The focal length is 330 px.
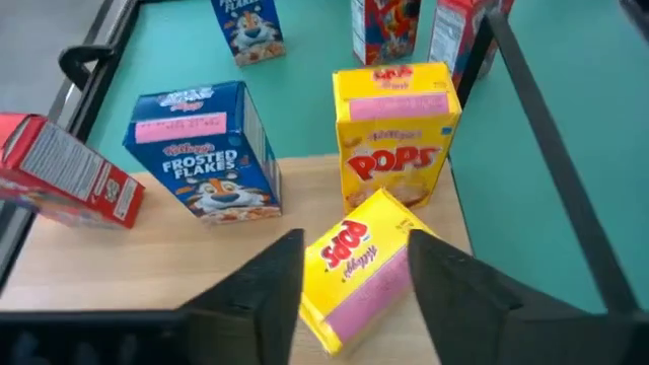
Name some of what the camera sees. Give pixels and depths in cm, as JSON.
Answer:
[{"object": "tilted yellow box", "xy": [366, 269], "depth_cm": 13.8}]

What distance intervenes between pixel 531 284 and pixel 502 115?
191mm

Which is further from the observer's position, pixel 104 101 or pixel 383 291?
pixel 104 101

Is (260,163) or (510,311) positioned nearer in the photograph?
(510,311)

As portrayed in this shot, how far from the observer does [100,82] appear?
453 mm

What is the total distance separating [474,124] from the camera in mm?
372

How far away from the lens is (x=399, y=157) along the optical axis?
0.22 m

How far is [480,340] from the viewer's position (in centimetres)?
6.5

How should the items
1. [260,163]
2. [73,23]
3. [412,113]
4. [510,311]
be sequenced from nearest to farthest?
[510,311]
[412,113]
[260,163]
[73,23]

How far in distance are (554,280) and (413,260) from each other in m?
0.26

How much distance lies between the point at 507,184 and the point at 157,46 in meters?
0.52

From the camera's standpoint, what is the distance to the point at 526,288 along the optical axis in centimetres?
6.7

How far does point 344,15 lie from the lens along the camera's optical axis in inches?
19.15

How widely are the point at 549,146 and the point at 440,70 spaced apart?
2.96 inches

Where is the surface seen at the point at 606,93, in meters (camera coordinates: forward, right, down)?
(0.374, 0.322, -0.106)

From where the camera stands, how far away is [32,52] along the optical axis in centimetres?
192.7

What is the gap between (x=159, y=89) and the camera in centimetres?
45.0

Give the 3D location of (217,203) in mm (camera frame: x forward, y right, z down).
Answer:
(260, -87, 14)
